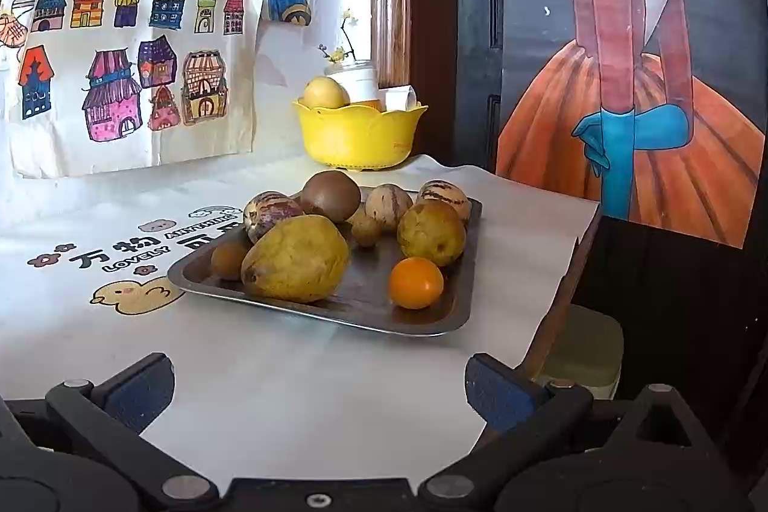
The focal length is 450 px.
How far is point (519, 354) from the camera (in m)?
0.241
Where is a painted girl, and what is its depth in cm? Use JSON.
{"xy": [616, 125], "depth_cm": 73.7}
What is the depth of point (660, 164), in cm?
70.4
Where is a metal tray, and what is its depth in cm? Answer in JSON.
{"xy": [372, 266], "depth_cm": 35.6}
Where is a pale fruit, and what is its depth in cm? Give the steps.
Location: (322, 93)
Edges: (304, 92), (347, 93)
Apparent span = sqrt((347 - 304)^2 + (93 - 92)^2) = 43 px
Physical span: about 6.1 cm
Depth = focal length * physical span / apparent span = 450 * 6.1 / 43 = 63.8 cm
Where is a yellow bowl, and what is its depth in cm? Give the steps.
Location: (352, 136)
Edges: (303, 134), (413, 138)
Apparent span = sqrt((413 - 303)^2 + (138 - 134)^2) = 110 px
Physical span: about 17.0 cm
Depth = focal length * physical span / apparent span = 450 * 17.0 / 110 = 69.5 cm
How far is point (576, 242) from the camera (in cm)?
39.0
